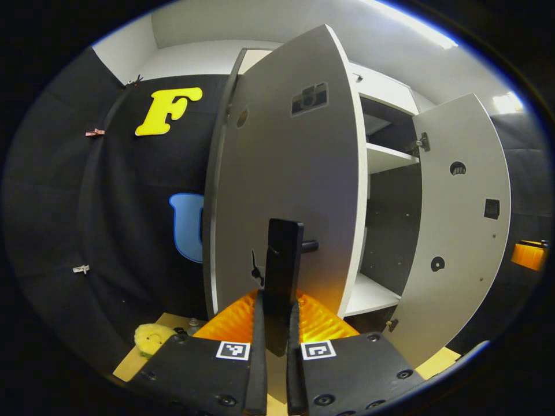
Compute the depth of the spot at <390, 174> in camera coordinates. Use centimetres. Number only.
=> 53.4
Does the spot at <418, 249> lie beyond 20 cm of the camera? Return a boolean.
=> True
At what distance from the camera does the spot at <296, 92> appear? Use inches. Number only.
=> 6.3
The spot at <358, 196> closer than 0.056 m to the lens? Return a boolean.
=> False
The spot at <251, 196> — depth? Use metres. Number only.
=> 0.219
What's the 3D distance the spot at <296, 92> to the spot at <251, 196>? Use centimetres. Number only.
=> 14.7
